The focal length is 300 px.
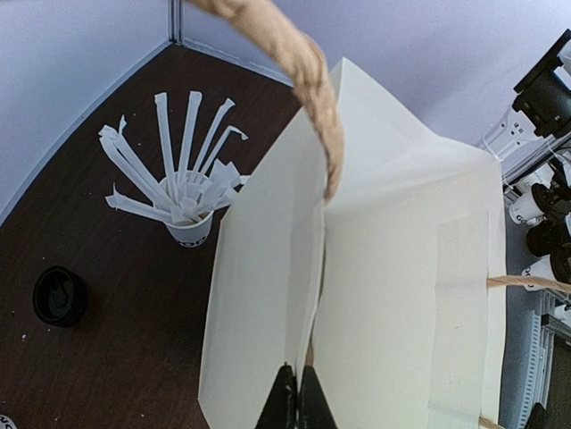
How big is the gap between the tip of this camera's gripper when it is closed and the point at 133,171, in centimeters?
31.9

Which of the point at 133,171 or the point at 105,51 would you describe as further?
the point at 105,51

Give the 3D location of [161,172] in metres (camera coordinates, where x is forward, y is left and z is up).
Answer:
(0.510, 0.243, 0.094)

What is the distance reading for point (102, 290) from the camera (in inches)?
15.77

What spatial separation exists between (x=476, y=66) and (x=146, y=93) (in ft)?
2.391

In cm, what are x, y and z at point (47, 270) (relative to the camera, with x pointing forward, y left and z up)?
(34.7, 37.3, -7.1)

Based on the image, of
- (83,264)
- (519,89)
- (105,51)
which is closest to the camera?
(519,89)

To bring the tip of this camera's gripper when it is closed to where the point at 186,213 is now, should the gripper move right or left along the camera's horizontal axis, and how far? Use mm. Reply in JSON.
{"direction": "left", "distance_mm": 139}

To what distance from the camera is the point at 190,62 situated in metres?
0.652

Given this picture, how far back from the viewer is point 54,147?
1.547 ft

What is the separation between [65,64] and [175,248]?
435 mm

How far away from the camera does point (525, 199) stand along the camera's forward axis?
64.4 centimetres

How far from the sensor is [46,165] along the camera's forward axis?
0.452m

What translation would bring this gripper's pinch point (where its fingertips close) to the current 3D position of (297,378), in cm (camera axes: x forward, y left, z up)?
(-0.7, 0.0, 0.4)

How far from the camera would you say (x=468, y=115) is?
61.3cm

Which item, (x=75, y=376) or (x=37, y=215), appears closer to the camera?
(x=75, y=376)

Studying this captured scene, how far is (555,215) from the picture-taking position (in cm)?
58.7

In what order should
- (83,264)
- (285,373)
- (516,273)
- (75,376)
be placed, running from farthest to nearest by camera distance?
1. (516,273)
2. (83,264)
3. (75,376)
4. (285,373)

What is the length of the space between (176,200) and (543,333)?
0.900 m

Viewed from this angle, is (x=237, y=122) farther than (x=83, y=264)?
Yes

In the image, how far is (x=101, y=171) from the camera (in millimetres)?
480

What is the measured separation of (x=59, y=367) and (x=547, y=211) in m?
1.084

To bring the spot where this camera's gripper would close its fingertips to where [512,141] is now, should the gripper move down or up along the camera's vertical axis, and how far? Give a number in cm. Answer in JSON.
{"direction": "up", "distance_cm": 16.9}

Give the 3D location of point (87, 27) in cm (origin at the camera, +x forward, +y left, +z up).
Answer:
(41.2, 40.9, 38.9)

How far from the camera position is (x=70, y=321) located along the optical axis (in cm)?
34.0

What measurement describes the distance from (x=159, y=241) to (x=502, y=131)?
55.4 centimetres

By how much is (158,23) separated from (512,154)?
3.226ft
